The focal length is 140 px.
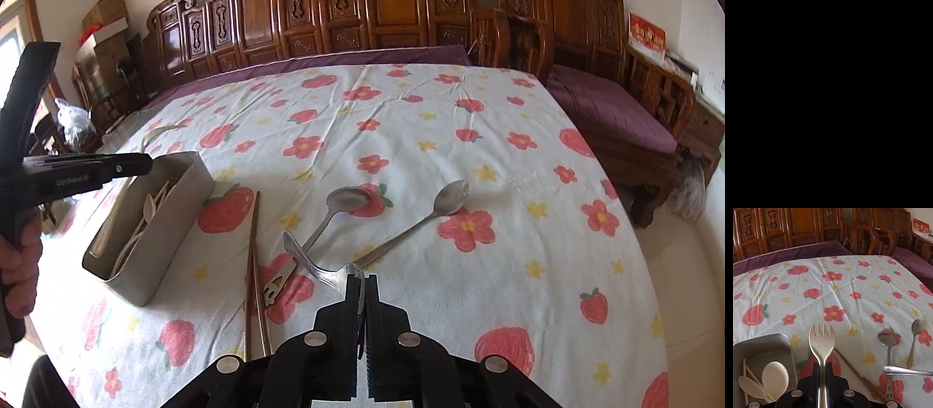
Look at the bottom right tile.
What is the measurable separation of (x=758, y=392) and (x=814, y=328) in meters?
0.155

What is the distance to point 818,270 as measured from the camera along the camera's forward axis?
0.494m

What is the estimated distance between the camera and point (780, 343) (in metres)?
0.232

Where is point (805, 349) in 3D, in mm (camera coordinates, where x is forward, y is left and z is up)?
(260, 54, -82)

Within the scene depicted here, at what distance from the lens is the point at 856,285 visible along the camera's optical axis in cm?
43.4

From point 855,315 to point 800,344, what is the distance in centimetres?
14.9

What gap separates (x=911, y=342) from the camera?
0.926 feet

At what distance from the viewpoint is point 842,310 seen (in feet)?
1.133

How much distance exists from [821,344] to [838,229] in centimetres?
121.3

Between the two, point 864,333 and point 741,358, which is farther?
point 864,333

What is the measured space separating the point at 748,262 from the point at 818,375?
111.2 cm

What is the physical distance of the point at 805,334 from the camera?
0.942 feet

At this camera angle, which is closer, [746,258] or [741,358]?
[741,358]

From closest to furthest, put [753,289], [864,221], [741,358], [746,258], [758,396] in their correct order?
[758,396]
[741,358]
[753,289]
[746,258]
[864,221]

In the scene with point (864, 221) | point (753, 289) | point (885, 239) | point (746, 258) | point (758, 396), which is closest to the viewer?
point (758, 396)

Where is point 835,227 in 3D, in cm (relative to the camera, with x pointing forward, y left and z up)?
(107.7, -3.3, 72.4)

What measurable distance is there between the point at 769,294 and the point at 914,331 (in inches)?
16.58

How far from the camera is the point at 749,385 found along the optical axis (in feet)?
0.580

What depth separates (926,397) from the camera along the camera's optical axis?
0.183 meters

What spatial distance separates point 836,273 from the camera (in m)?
0.480

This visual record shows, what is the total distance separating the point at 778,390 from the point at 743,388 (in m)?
0.069

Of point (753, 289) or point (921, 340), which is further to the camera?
point (753, 289)

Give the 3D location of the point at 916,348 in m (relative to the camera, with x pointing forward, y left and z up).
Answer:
(0.269, -0.198, -0.085)
